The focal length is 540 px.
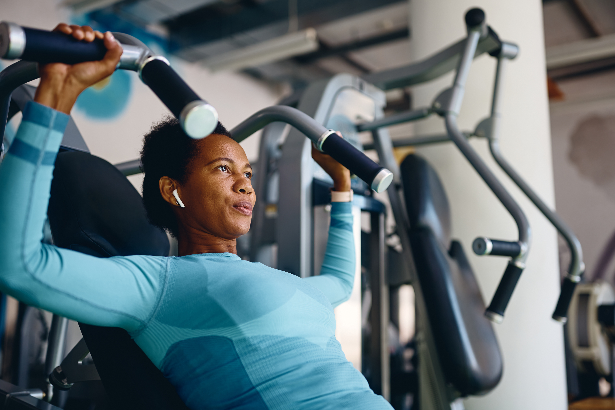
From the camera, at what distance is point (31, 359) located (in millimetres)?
3210

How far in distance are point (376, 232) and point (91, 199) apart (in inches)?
47.4

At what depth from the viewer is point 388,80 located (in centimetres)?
212

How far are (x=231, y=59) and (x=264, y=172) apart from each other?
8.89ft

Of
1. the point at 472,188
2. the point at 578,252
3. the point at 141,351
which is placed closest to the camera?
the point at 141,351

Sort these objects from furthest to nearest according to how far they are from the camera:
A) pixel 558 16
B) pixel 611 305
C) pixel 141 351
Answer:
pixel 558 16 → pixel 611 305 → pixel 141 351

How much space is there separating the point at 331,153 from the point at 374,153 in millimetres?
5697

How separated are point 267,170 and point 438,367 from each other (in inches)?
37.4

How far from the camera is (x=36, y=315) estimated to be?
2.96 m

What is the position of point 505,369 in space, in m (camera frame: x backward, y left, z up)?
(-2.07, -0.75, -0.62)

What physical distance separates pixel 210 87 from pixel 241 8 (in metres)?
0.85

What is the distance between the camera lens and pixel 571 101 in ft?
21.1

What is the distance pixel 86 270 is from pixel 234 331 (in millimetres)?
239

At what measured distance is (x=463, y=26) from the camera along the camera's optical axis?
234 cm

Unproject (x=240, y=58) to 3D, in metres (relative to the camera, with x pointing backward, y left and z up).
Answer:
(-4.48, 0.56, 1.22)

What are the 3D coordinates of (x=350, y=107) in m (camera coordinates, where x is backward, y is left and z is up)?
(-1.98, -0.15, 0.35)

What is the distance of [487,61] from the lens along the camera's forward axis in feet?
7.55

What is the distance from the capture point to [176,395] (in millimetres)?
866

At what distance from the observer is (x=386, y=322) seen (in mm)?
1948

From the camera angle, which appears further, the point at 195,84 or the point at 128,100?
the point at 195,84

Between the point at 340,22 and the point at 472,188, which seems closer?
the point at 472,188

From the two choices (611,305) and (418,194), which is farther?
(611,305)

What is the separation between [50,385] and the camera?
1.24 meters
